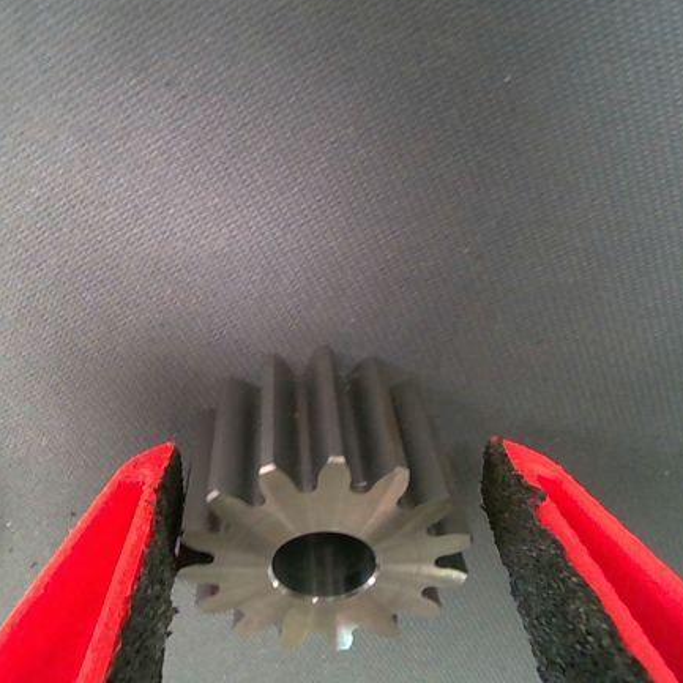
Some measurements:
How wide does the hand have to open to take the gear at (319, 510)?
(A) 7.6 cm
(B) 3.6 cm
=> (B) 3.6 cm
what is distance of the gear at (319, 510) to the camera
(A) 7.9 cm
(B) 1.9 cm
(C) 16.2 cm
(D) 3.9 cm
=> (A) 7.9 cm
